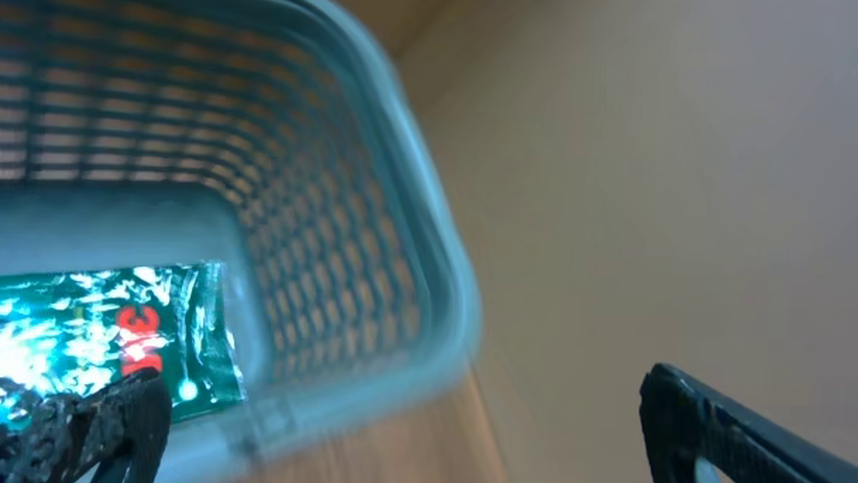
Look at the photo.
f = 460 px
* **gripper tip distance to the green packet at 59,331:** 38 cm
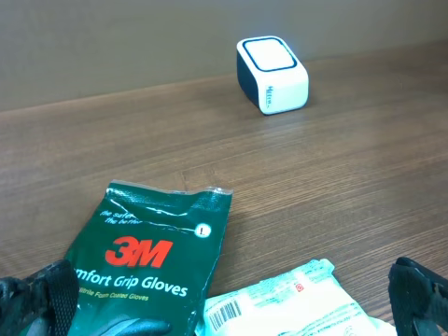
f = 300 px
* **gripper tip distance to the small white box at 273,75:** 41 cm
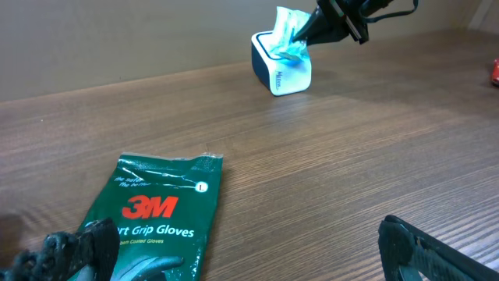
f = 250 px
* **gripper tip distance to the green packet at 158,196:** 21 cm
